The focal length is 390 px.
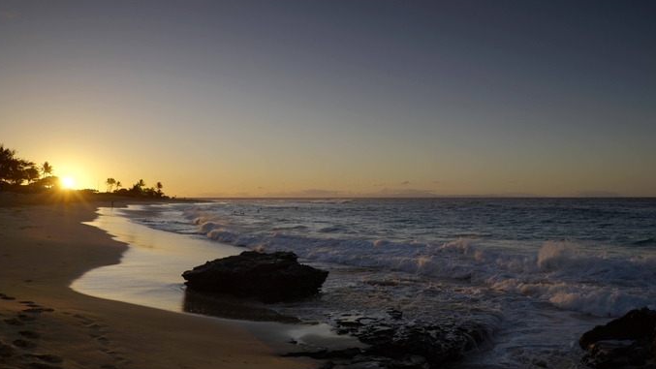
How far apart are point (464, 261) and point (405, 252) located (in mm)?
3540

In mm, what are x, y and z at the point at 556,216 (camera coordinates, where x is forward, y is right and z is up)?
(48034, 28112, -3960)

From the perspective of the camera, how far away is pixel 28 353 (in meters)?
5.29

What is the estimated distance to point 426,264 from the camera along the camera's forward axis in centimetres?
1706

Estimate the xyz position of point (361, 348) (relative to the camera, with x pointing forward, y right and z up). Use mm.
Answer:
(7320, 633, -3063)

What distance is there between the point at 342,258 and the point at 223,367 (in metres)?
13.9

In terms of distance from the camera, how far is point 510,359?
24.6 ft

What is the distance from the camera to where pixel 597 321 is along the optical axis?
1013 centimetres

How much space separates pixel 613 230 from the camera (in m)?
31.4

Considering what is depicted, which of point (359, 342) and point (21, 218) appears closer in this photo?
point (359, 342)

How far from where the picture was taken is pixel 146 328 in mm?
7717

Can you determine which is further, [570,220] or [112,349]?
[570,220]

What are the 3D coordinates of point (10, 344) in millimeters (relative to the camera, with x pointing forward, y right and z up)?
(5449, -4405, -2219)

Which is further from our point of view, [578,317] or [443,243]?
[443,243]

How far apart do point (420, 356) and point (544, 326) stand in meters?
4.57

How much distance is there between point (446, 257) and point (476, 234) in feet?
37.7

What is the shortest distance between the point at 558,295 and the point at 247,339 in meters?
9.54

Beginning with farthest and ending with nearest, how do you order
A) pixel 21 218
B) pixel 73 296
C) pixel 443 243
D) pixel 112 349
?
pixel 21 218
pixel 443 243
pixel 73 296
pixel 112 349

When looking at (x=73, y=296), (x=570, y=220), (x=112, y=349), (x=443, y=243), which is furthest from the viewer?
(x=570, y=220)

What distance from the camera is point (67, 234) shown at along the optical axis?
22.5 meters

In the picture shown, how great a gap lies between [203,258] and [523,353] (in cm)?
1474

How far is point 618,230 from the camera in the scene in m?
31.2

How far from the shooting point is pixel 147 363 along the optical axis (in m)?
5.90
